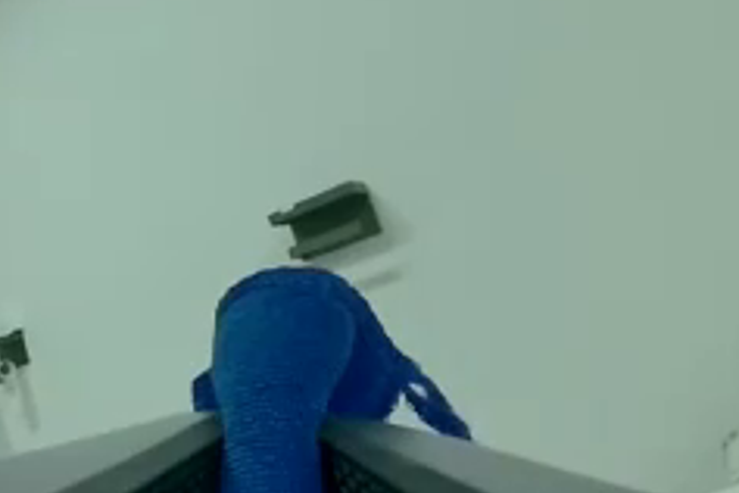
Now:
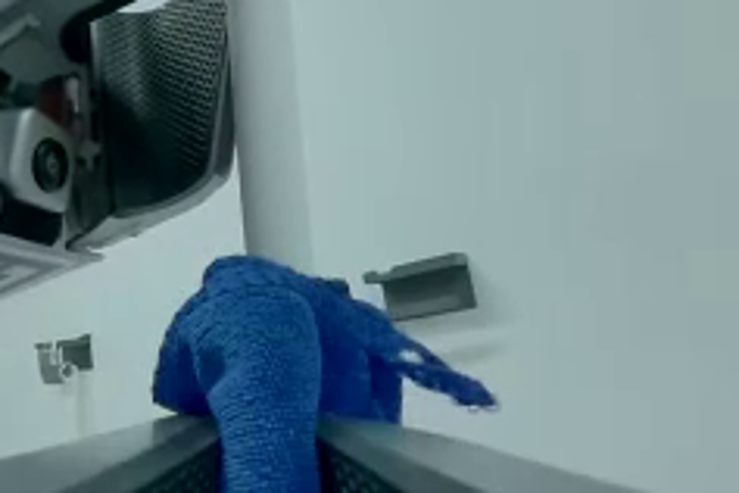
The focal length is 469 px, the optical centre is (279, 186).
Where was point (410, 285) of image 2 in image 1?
[314, 220]
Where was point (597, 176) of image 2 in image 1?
[479, 90]
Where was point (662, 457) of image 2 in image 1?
[580, 350]
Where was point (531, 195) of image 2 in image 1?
[418, 116]
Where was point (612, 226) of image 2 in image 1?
[499, 135]
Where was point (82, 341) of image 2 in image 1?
[14, 337]
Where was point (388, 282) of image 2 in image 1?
[294, 220]
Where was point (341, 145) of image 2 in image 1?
[234, 93]
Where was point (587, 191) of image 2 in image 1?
[471, 105]
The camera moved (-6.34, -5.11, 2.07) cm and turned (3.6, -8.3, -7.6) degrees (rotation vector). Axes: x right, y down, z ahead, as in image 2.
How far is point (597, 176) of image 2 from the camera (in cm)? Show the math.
In image 1: (479, 90)
Lens distortion: too large to triangulate
Estimated depth ≈ 72.5 cm
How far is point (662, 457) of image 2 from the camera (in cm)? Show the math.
In image 1: (580, 350)
Lens distortion: too large to triangulate
Estimated depth ≈ 58.0 cm
